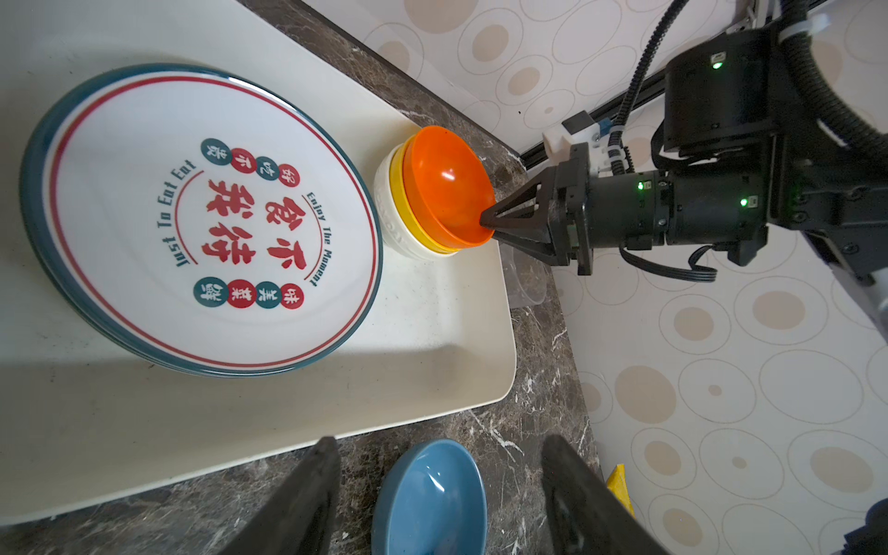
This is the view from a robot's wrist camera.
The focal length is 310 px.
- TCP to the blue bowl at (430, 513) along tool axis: 10.8 cm
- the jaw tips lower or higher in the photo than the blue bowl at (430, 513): higher
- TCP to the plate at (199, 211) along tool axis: 13.9 cm
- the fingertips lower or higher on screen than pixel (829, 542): higher
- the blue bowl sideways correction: 0.8 cm left
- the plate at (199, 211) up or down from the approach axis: up
